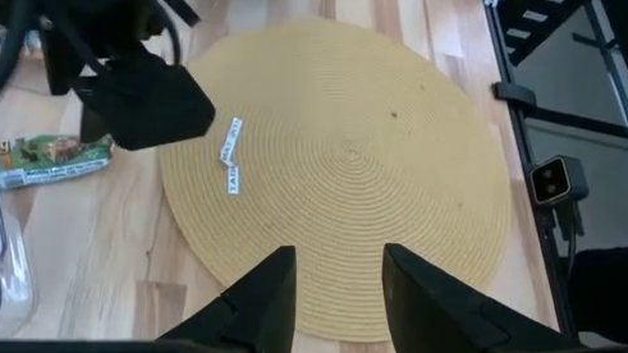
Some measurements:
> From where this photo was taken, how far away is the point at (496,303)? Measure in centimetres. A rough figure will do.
It's about 7 cm away.
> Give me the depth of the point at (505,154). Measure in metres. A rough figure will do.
Looks like 0.50 m.
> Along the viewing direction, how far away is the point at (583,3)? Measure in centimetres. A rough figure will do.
That's 74 cm.
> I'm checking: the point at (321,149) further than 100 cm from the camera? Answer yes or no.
No.
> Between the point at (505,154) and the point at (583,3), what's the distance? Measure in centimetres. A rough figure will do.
Just about 44 cm.
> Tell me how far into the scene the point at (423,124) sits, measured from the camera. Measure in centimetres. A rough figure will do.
Roughly 48 cm from the viewpoint.
